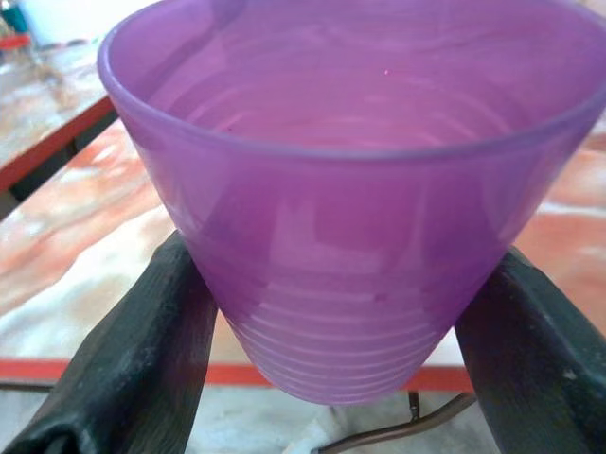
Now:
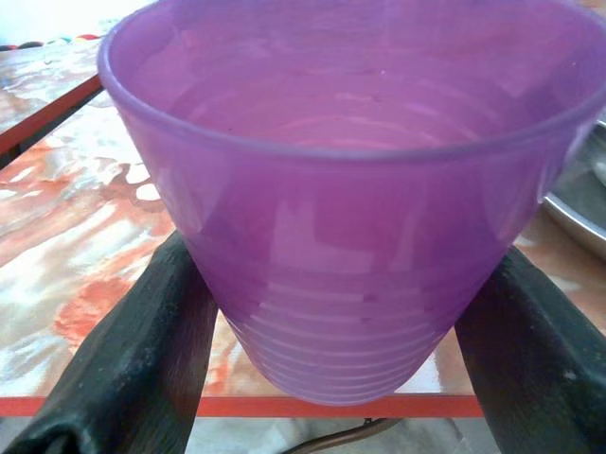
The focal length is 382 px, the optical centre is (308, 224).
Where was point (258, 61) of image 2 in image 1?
moved
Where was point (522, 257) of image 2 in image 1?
on the gripper
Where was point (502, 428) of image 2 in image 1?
on the gripper
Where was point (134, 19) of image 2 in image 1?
on the gripper
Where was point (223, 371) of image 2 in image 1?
hidden
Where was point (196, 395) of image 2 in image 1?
on the gripper
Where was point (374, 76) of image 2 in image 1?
moved
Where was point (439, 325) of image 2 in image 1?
on the gripper
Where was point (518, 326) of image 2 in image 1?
on the gripper
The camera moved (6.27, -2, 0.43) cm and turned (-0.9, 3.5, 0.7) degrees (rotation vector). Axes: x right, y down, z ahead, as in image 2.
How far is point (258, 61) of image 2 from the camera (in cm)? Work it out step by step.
Same point in image 1: it moved, so can't triangulate
Estimated depth ~ 7.7 cm
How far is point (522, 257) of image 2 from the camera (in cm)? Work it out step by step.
Same point in image 1: it moves with the camera, so can't triangulate
Estimated depth ~ 7.3 cm
